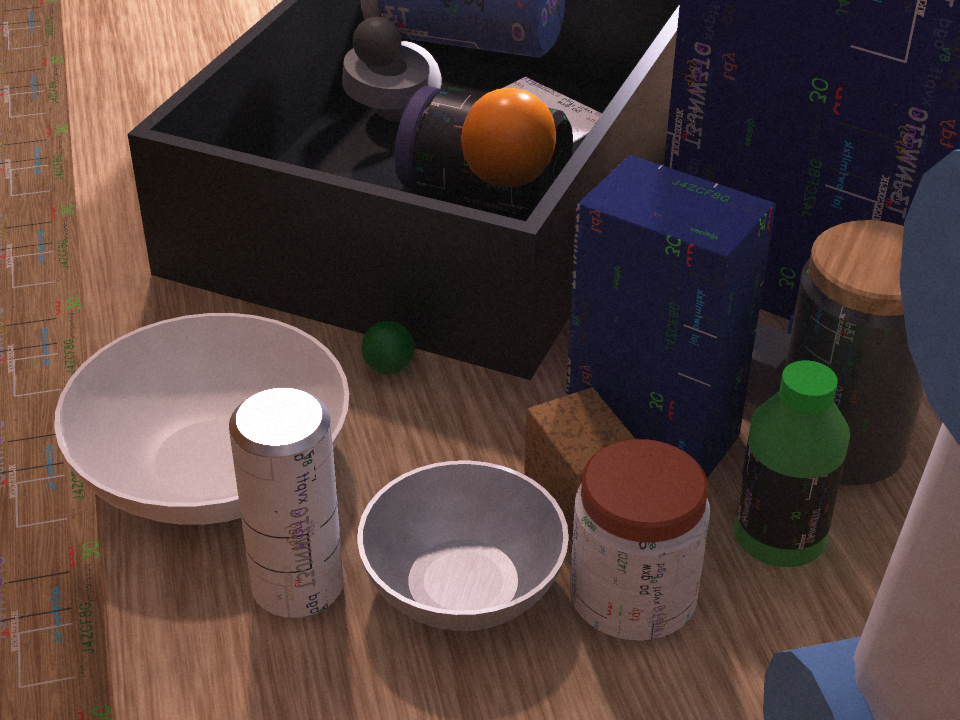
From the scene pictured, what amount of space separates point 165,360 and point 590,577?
335 mm

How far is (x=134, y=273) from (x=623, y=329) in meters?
0.405

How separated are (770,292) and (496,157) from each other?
21.6 cm

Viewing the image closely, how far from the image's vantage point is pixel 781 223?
1020mm

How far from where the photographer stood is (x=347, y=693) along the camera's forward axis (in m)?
0.810

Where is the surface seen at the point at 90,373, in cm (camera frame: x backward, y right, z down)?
(-94.6, -24.6, 0.9)

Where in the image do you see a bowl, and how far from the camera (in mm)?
[182, 410], 977 mm

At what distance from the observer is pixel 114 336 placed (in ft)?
3.428

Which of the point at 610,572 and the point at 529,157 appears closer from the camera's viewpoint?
the point at 610,572

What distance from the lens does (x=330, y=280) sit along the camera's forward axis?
103.0 centimetres

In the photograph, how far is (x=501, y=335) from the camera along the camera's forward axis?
99.7 cm

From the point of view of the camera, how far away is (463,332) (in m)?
1.009

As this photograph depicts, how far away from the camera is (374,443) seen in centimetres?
96.2

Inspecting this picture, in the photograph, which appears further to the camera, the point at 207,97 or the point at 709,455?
the point at 207,97

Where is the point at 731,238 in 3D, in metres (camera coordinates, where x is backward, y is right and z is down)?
(-0.825, 0.139, -0.067)

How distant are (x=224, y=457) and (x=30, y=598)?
1.162 metres

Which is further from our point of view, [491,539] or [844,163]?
[844,163]

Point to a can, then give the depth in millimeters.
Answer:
(288, 501), 785 millimeters

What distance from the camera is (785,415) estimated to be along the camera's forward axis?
0.828m
